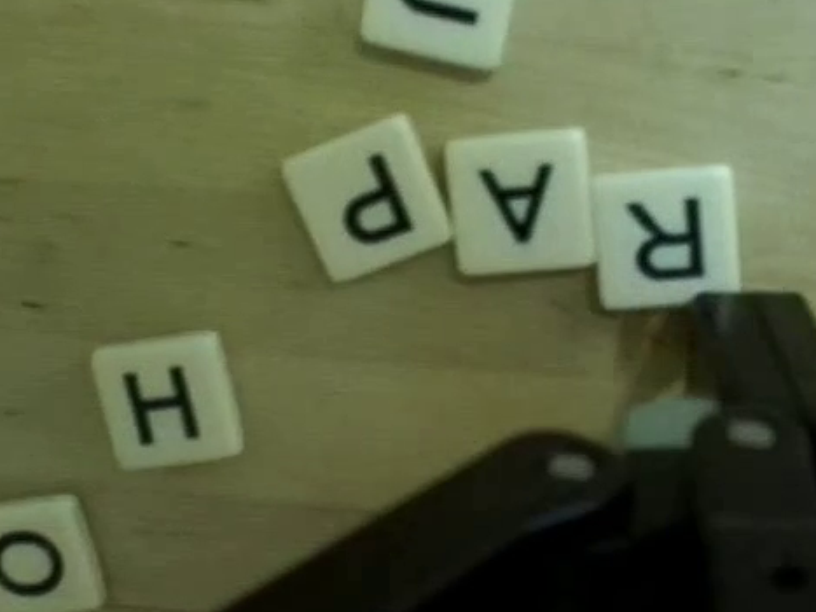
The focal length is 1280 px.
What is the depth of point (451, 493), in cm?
11.6
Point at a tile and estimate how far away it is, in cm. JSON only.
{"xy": [366, 194], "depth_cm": 17.3}
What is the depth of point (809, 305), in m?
0.174
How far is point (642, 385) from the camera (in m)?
0.180
